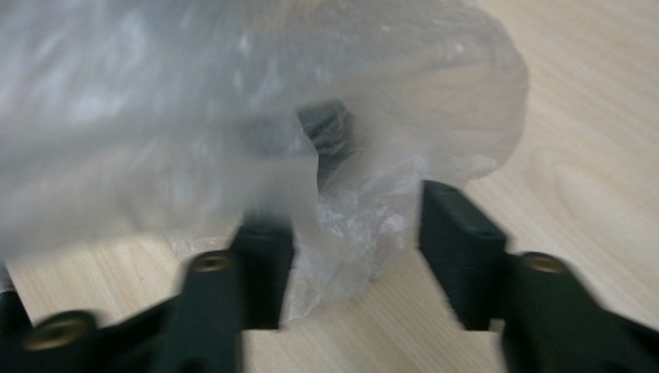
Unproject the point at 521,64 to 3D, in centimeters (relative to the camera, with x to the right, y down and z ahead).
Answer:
(11.0, -7.0, 19.1)

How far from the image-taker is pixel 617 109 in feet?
0.58

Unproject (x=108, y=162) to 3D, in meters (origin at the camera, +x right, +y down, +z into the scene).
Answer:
(-0.123, -0.014, 0.187)

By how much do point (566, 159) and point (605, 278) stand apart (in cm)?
5.9

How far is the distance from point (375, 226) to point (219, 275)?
0.349ft

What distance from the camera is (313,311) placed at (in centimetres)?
16.2

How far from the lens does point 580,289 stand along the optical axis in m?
0.06

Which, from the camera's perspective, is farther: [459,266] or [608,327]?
[459,266]

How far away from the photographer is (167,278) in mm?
175

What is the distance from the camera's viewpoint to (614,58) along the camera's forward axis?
7.33 inches

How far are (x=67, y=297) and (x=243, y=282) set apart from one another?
16.8 cm

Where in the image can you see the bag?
[342, 218]

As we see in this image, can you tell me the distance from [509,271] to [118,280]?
0.19m

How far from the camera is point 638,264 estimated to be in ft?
0.50

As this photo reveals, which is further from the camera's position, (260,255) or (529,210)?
(529,210)

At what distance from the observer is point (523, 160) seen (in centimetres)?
17.4

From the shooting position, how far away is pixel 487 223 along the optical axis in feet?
0.26
